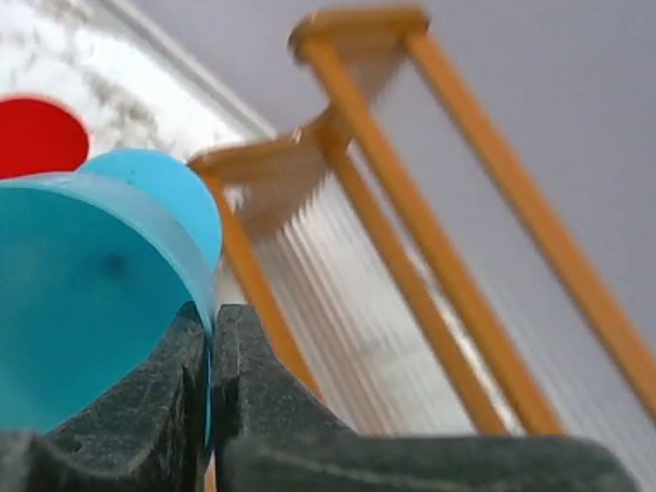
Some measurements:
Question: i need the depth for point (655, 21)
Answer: 51.4 centimeters.

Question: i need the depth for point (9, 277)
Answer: 15.9 centimeters.

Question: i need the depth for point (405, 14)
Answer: 45.6 centimeters.

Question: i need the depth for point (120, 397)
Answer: 8.9 centimeters.

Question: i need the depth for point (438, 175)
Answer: 45.9 centimeters.

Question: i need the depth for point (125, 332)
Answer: 17.9 centimeters.

